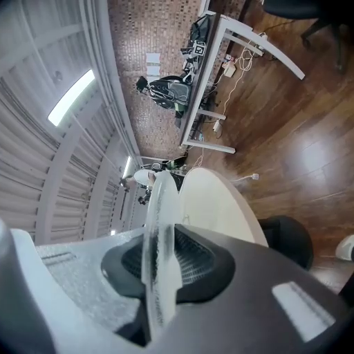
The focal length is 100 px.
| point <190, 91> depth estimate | 0.68 m |
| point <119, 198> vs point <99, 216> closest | point <99, 216> |
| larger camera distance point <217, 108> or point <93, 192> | point <93, 192> |
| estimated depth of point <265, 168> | 0.71 m |
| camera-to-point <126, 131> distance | 3.24 m |
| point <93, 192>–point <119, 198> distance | 1.70 m |
